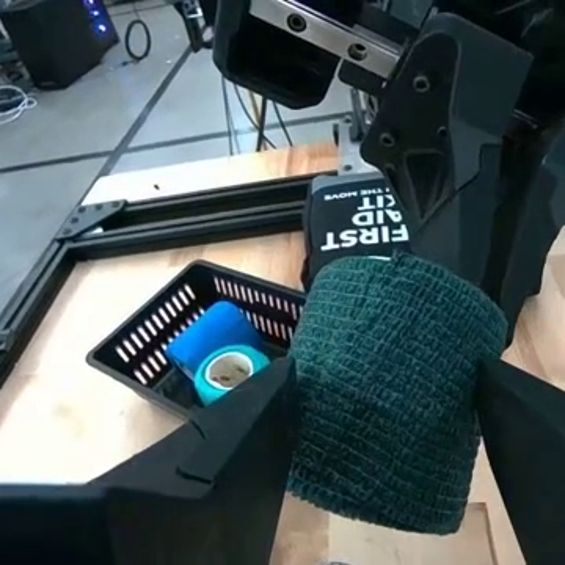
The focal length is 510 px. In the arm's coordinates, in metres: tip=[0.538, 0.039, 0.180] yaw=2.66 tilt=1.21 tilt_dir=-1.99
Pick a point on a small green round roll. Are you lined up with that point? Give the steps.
Small green round roll: pixel (385, 391)
Where the gripper would land, going straight down: (390, 375)
Gap right in the image: about -0.001 m
Gap up in the image: about -0.009 m
Image right, in the arm's axes = (cos(yaw), sin(yaw)) = (cos(2.66), sin(2.66)) = (-0.886, 0.463)
Image up, in the arm's axes = (-sin(yaw), cos(yaw)) = (-0.463, -0.886)
Move = gap right * image right + gap up * image up = -0.001 * (-0.886, 0.463) + (-0.009) * (-0.463, -0.886) = (0.005, 0.008) m
New position = tip + move = (0.538, 0.039) + (0.005, 0.008) = (0.543, 0.047) m
Distance to move = sqrt(0.005^2 + 0.008^2) = 0.009 m
Lined up (within 0.02 m)? 0.009 < 0.02, so yes
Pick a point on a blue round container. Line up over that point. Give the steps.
Blue round container: pixel (207, 330)
Where the gripper would land, going straight down: (390, 375)
Gap right in the image: about -0.127 m
Gap up in the image: about 0.170 m
Image right, in the arm's axes = (cos(yaw), sin(yaw)) = (cos(2.66), sin(2.66)) = (-0.886, 0.463)
Image up, in the arm's axes = (-sin(yaw), cos(yaw)) = (-0.463, -0.886)
Move = gap right * image right + gap up * image up = -0.127 * (-0.886, 0.463) + 0.170 * (-0.463, -0.886) = (0.034, -0.209) m
New position = tip + move = (0.538, 0.039) + (0.034, -0.209) = (0.572, -0.170) m
Distance to move = sqrt(0.034^2 + (-0.209)^2) = 0.212 m
Already lined up (within 0.02 m)? 0.212 >= 0.02, so no
